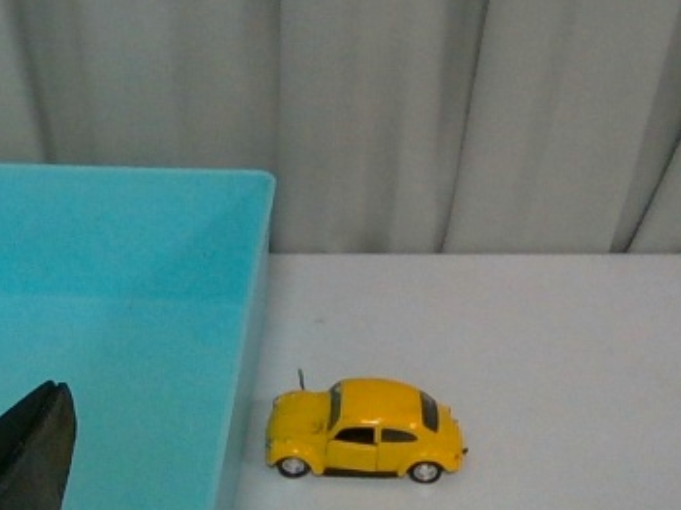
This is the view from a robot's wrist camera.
How far away does the spot at pixel x=567, y=447 sit from the point where this was shot (cm)? Answer in a sentence. Answer: By my estimate, the spot at pixel x=567, y=447 is 44.8 cm from the camera.
How far is the spot at pixel x=337, y=501 from where the picture was taken (cm)? Answer in a sentence. Answer: The z-distance from the camera to the spot at pixel x=337, y=501 is 40.8 cm.
Camera-to-spot at pixel x=275, y=66 range (cm)? Answer in a sentence. Answer: By my estimate, the spot at pixel x=275, y=66 is 50.9 cm from the camera.
distance camera the spot at pixel x=45, y=458
In cm, please. Answer in a sentence. Answer: The spot at pixel x=45, y=458 lies at roughly 9.0 cm from the camera.
Find the distance between the spot at pixel x=256, y=453 and the camera. In cm, please. Answer in a sentence. Answer: The depth at the spot at pixel x=256, y=453 is 42.9 cm.
The spot at pixel x=45, y=458 from the spot at pixel x=275, y=66, distance (cm)? Answer in a sentence. Answer: As the crow flies, the spot at pixel x=45, y=458 to the spot at pixel x=275, y=66 is 44.5 cm.
